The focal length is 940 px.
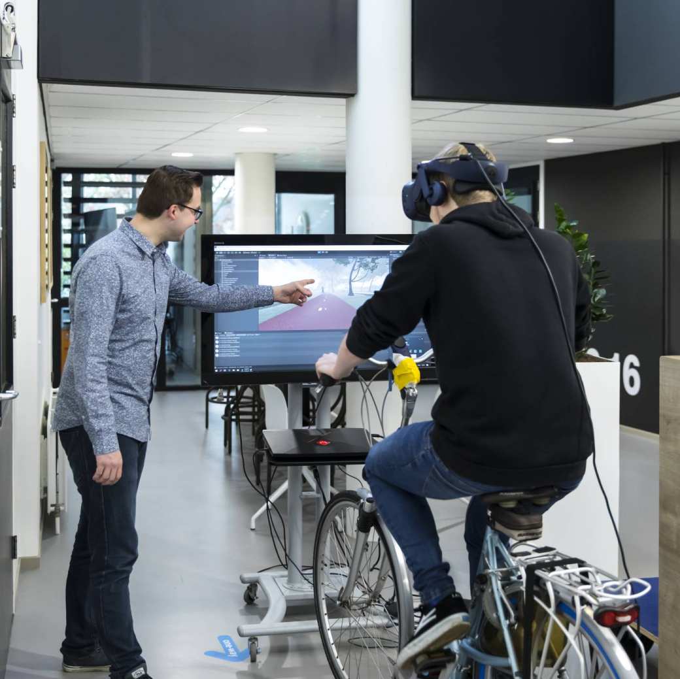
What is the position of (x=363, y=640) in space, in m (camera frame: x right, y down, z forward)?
(0.07, 0.95, 2.99)

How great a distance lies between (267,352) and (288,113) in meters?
3.02

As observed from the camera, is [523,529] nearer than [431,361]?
Yes

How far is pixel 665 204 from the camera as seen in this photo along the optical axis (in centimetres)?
798

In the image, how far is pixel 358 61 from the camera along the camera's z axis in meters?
4.96

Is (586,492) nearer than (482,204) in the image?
No

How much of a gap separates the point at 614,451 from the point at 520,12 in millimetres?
2686

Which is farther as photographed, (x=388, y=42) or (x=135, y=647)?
(x=388, y=42)

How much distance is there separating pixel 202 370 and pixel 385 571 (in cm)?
124

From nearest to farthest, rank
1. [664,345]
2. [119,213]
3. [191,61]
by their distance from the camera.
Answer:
[191,61], [664,345], [119,213]

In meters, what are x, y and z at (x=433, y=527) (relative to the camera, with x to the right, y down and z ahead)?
(0.24, 0.49, 2.44)

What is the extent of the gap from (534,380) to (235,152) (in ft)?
23.6

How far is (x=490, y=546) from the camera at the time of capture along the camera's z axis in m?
2.24

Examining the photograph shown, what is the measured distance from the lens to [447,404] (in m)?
2.15

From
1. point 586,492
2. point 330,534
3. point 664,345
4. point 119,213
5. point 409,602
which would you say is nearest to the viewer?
point 409,602

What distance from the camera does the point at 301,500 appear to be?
366 centimetres

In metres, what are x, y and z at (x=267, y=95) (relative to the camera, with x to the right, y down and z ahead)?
(-0.41, -1.37, 5.29)

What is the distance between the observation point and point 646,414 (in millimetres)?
8039

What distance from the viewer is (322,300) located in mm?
3727

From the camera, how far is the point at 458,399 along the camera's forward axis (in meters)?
2.12

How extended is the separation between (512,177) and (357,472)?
615cm

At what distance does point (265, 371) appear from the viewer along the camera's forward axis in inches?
143

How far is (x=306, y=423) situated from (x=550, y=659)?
15.7 feet
